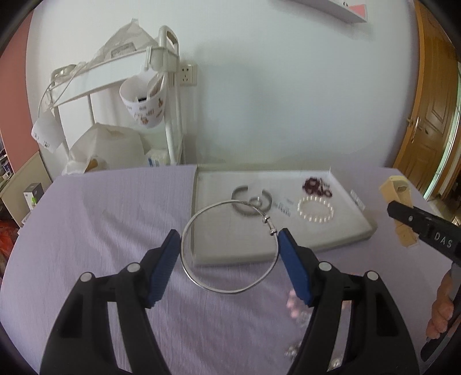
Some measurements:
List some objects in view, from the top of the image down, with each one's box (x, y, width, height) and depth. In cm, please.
white metal rack: [50, 26, 133, 139]; 29.2 cm
white hanging bucket: [120, 70, 48, 58]; 27.5 cm
white plastic bag: [63, 123, 82, 52]; 40.7 cm
white tray: [191, 167, 185, 98]; 23.9 cm
silver ring: [231, 185, 42, 31]; 30.3 cm
pearl bracelet: [297, 195, 37, 28]; 26.7 cm
silver ring: [249, 196, 14, 12]; 29.3 cm

